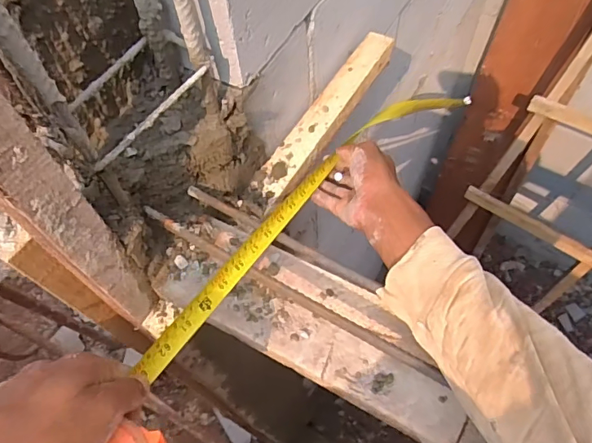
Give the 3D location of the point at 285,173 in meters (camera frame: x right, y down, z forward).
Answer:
(-0.012, -0.058, 0.571)

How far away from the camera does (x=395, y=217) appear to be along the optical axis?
435mm

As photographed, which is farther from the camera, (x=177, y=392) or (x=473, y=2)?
(x=177, y=392)

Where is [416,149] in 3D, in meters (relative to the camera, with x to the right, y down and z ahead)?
(0.540, -0.324, 2.136)

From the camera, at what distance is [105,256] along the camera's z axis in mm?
395

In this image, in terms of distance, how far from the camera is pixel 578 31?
1.419 meters

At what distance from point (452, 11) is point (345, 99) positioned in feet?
4.409

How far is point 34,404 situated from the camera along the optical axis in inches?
9.64

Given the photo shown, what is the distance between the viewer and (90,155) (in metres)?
0.356

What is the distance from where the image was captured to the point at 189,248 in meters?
0.483

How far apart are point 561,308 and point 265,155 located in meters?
2.398

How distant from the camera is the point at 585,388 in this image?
0.286 m

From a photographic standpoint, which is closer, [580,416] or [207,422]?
[580,416]

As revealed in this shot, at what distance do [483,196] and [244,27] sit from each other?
1374 mm

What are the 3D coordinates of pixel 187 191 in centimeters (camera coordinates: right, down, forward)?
(-11.3, -3.1, 49.7)

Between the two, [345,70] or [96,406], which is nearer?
[96,406]

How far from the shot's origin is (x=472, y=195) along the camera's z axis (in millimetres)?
1648

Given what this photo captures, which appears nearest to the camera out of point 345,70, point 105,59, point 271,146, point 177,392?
point 105,59

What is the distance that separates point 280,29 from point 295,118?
14.4 cm

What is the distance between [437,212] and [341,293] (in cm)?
171.9

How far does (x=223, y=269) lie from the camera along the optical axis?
1.342ft

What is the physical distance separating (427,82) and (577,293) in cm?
146.4

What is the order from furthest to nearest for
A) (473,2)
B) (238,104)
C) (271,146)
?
1. (473,2)
2. (271,146)
3. (238,104)
